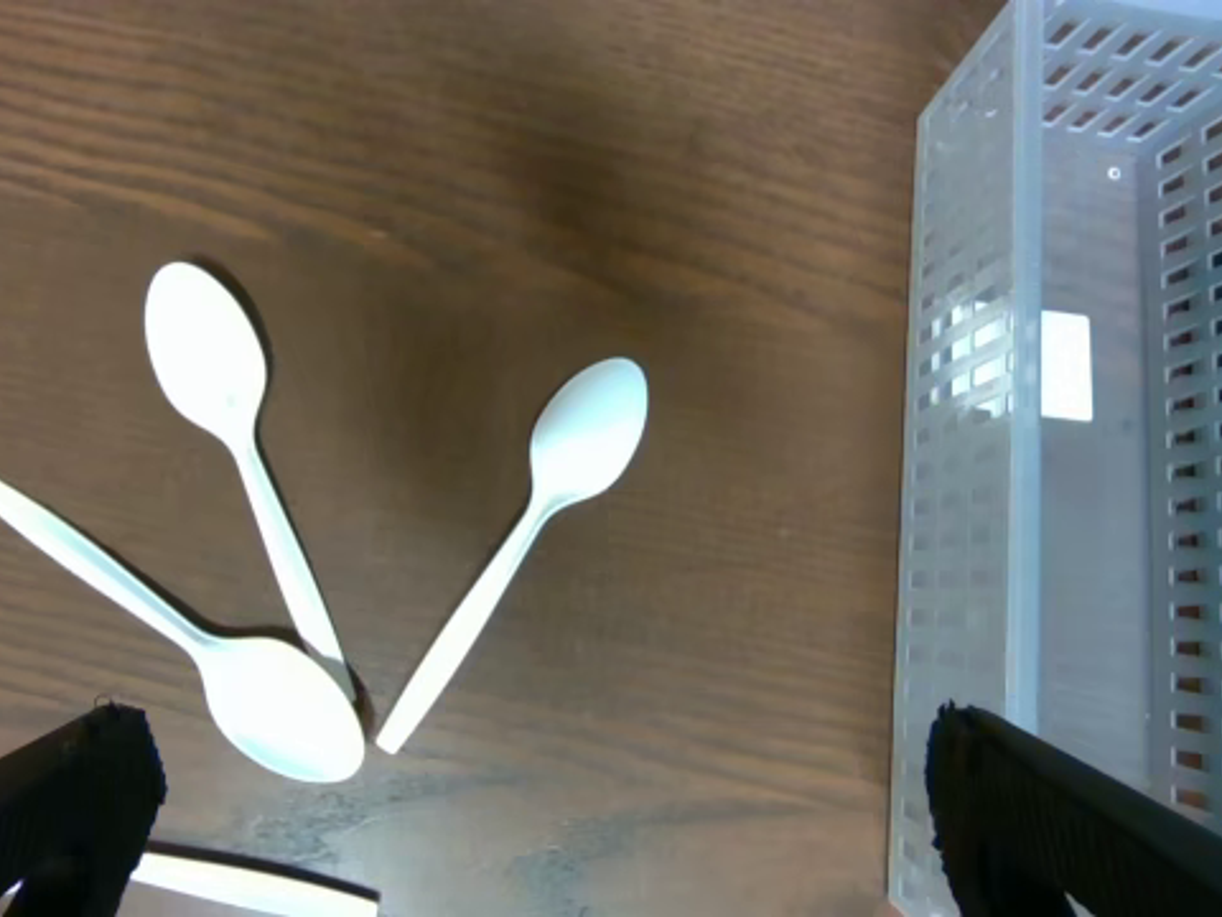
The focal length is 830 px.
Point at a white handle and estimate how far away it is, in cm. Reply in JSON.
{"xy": [462, 627], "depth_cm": 30.0}
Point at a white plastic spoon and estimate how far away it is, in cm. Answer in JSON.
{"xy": [591, 421], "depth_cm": 31.4}
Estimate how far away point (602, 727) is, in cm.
30.0
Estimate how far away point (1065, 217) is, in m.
0.348
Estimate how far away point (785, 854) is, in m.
0.299
